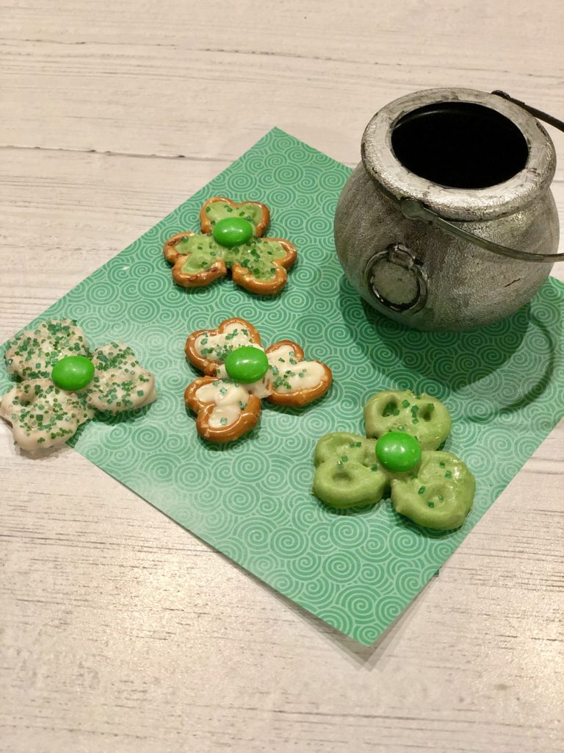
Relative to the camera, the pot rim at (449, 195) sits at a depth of 42.9 cm.
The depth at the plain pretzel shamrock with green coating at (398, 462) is 44.2 cm.
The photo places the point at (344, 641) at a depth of 42.8 cm.
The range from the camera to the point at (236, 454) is 46.3 cm.
